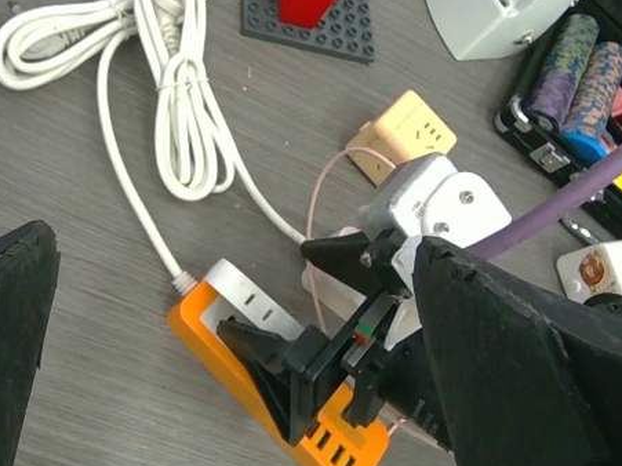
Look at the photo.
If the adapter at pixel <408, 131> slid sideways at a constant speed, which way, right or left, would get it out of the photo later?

Left

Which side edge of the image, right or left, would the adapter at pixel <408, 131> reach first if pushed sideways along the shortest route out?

Right

